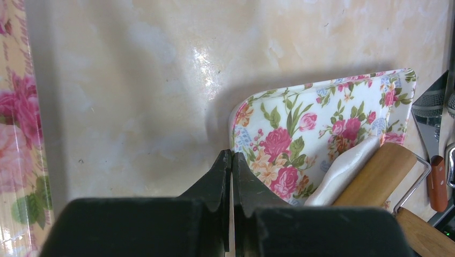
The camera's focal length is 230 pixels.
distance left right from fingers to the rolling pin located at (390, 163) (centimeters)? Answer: Right 14.3 centimeters.
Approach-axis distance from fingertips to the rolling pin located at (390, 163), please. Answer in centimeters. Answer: Approximately 2.8 centimeters.
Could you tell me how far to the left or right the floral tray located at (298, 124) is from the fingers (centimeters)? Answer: Right 5.3 centimeters.
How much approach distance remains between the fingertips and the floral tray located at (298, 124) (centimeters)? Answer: Approximately 4.0 centimeters.
